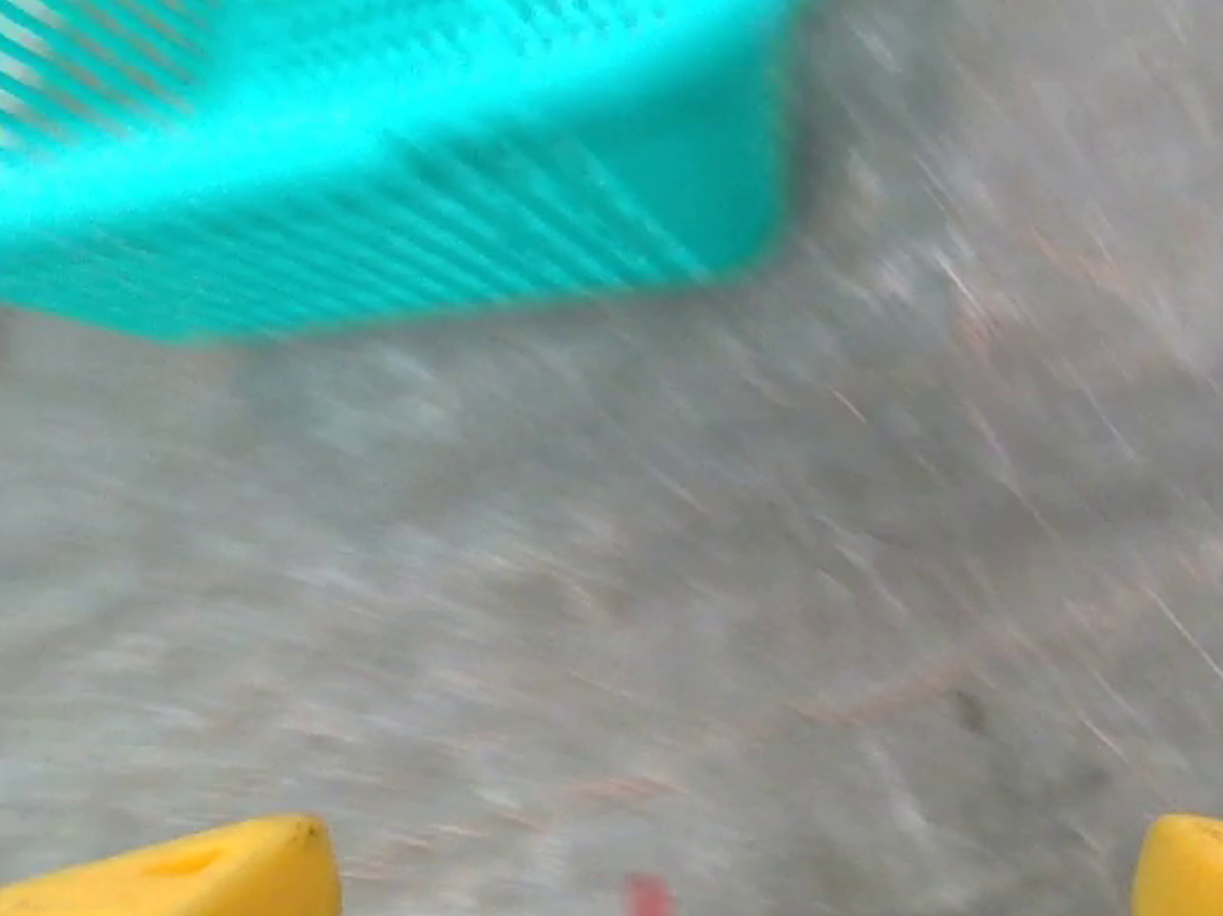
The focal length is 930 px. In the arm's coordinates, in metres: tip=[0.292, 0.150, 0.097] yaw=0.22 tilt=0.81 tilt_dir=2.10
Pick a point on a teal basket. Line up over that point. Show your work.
Teal basket: at (395, 147)
Going straight down, the gripper lands at: (880, 832)
Error right in the picture: about -0.048 m
Error up in the picture: about 0.092 m
Picture right, in the arm's axes = (cos(yaw), sin(yaw)) = (cos(0.22), sin(0.22)) = (0.976, 0.218)
Picture up, in the arm's axes = (-sin(yaw), cos(yaw)) = (-0.218, 0.976)
Move = error right * picture right + error up * picture up = -0.048 * (0.976, 0.218) + 0.092 * (-0.218, 0.976) = (-0.067, 0.079) m
Goal = tip + move = (0.292, 0.150) + (-0.067, 0.079) = (0.225, 0.229) m
Distance to move = sqrt((-0.067)^2 + 0.079^2) = 0.104 m
Lined up to begin with (within 0.02 m)? 0.104 >= 0.02, so no
